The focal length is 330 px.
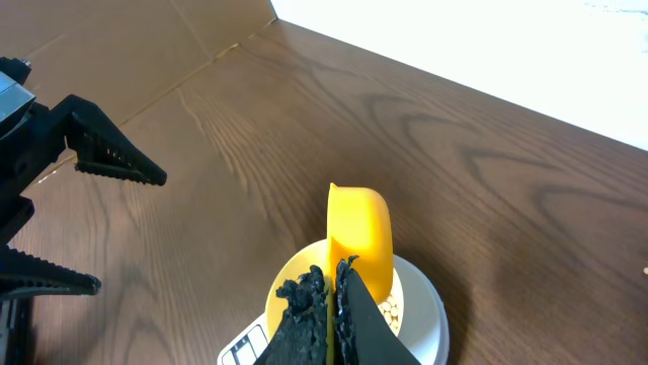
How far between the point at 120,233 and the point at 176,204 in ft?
0.365

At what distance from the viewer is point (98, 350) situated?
42.4 centimetres

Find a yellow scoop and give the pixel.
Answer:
[360,232]

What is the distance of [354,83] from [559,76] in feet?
1.030

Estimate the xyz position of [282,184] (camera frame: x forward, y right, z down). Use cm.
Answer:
(49.7, -5.7, 0.5)

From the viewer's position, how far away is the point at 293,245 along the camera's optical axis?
0.419 metres

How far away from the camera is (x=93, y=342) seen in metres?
0.436

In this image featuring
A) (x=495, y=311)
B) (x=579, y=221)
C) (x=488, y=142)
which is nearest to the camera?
(x=495, y=311)

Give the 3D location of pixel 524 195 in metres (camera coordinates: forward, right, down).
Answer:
(0.354, 0.222, 0.016)

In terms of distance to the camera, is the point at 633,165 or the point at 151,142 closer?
the point at 633,165

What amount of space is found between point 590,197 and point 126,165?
437 millimetres

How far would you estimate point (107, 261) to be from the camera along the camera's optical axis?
528mm

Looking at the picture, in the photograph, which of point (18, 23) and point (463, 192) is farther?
point (18, 23)

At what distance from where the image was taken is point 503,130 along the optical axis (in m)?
0.417

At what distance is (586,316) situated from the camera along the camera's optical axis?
0.272m

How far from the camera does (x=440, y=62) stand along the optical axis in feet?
1.651

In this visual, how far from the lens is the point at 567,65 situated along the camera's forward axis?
34.6 cm

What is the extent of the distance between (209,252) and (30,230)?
491 millimetres
